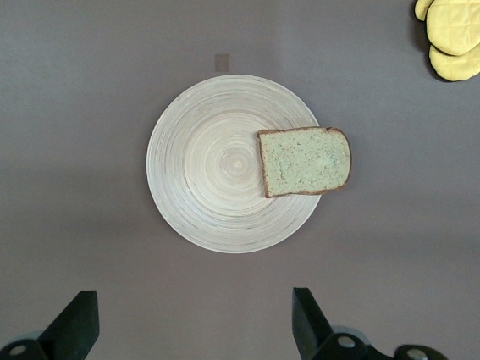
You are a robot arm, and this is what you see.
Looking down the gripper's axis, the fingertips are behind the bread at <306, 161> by 37 cm.
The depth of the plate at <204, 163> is 57 cm.
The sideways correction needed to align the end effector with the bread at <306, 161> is 15 cm to the right.
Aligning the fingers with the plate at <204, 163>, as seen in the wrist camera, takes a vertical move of 4 cm up.
